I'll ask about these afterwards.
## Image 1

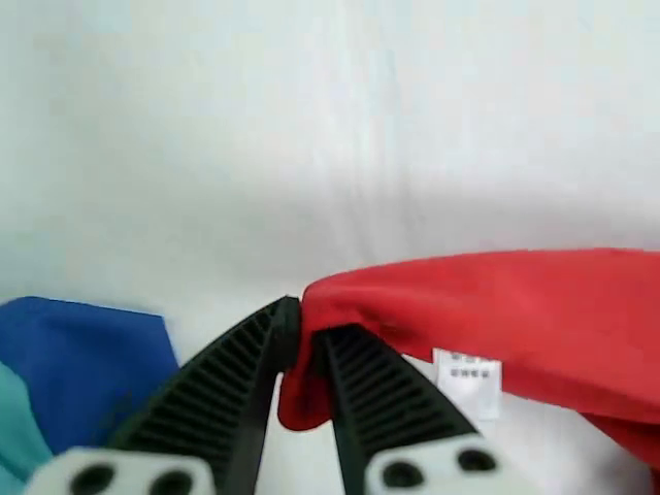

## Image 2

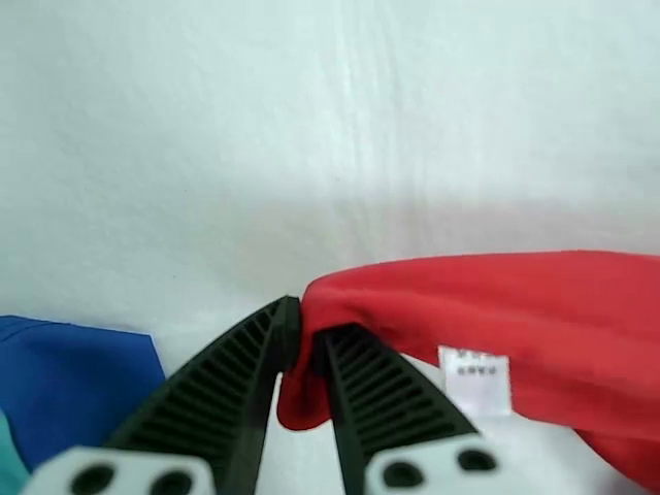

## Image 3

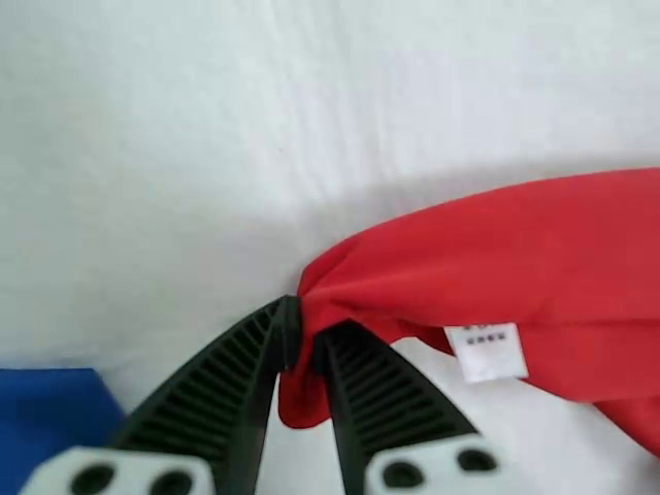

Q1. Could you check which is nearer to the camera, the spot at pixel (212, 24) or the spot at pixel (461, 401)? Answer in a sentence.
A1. The spot at pixel (212, 24) is nearer the lens.

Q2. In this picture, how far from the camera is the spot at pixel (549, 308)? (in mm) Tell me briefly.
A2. 123 millimeters, roughly.

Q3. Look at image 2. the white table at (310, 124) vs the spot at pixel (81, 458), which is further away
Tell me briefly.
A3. The white table at (310, 124), I'd say.

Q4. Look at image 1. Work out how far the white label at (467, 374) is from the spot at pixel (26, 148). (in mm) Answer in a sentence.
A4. I'd say 205 millimeters.

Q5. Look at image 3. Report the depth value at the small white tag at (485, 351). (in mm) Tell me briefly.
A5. Somewhere near 130 millimeters.

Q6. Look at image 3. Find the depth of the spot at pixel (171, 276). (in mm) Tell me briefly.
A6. About 149 millimeters from the camera.

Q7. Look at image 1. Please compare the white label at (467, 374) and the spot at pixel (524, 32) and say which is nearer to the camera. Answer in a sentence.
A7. The white label at (467, 374) is closer.

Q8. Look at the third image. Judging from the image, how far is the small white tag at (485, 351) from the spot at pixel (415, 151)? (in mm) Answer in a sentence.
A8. The distance is about 59 millimeters.

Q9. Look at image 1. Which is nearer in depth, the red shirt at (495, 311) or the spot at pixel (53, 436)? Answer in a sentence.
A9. That's the red shirt at (495, 311).

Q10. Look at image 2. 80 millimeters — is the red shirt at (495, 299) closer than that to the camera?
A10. no

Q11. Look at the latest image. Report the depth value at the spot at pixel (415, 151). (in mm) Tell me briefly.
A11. Estimated at 130 millimeters.

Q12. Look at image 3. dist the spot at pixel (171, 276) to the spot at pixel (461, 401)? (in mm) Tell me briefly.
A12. About 104 millimeters.

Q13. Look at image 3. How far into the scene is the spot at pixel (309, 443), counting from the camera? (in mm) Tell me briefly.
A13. Looks like 163 millimeters.

